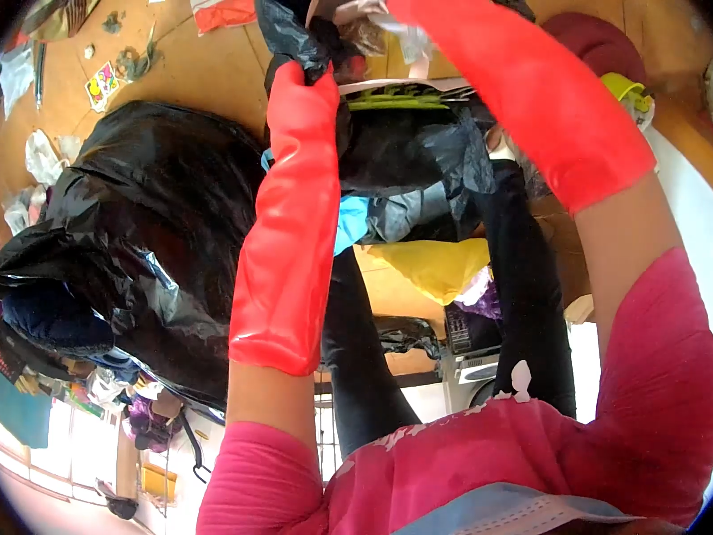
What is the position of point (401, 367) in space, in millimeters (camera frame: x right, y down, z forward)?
(335, 750, 1942)

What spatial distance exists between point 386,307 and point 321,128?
42.72 inches

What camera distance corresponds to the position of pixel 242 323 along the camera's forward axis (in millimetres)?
253

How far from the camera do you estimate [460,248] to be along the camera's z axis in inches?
27.27

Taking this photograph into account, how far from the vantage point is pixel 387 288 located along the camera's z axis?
4.023ft

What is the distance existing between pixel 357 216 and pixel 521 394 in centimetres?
46.3

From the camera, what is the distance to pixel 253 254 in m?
0.266

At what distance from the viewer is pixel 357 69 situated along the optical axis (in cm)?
37.7

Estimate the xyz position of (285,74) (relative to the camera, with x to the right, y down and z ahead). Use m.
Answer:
(-0.083, -0.219, 0.249)

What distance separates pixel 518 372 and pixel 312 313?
20.5cm

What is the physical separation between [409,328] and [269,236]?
44.55 inches

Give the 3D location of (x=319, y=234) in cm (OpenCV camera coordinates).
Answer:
(-3.6, -3.1, 26.2)

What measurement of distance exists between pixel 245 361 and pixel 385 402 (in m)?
0.382

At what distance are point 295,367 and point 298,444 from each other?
7.4cm

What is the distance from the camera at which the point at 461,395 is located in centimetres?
122.3

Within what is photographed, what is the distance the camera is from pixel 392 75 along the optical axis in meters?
0.378

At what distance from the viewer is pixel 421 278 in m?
0.738

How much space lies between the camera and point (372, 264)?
3.038 feet
